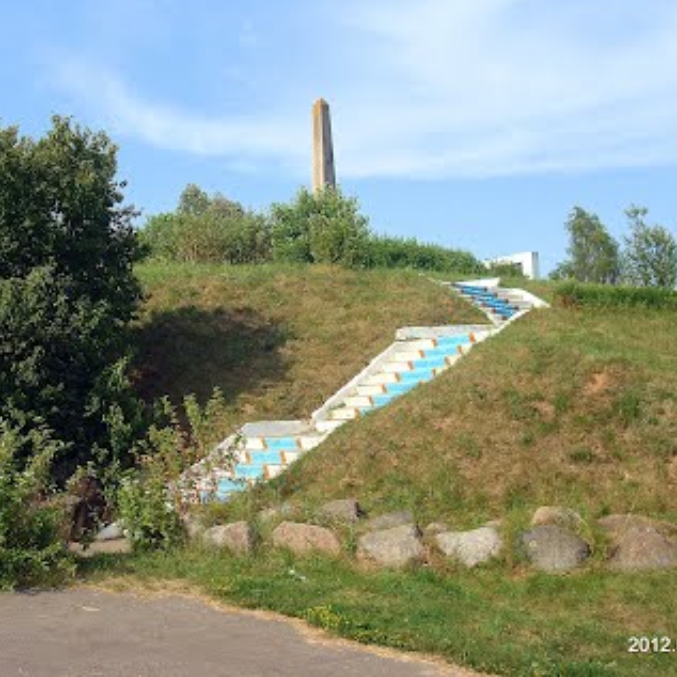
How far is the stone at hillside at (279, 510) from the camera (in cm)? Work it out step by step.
Opposite edges: (257, 519), (297, 508)
Real size ≈ 40.7 cm
Size in the image = sqrt((297 - 257)^2 + (519 - 508)^2) = 41 px
Focal length ≈ 1070 px
Distance from the camera = focal length * real size / size in the image = 1070 * 40.7 / 41 = 1062.2 cm
